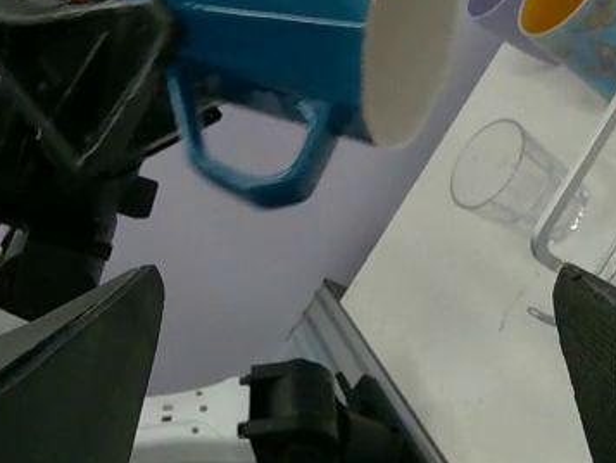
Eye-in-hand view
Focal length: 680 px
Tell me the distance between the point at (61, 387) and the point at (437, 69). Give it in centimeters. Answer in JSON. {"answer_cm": 18}
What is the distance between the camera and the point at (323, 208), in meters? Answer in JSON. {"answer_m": 0.83}
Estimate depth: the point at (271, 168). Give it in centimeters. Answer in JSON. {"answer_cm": 79}
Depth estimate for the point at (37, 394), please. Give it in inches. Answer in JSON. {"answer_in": 4}
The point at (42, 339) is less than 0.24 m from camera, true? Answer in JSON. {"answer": true}
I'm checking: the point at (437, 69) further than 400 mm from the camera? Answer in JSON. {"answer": false}
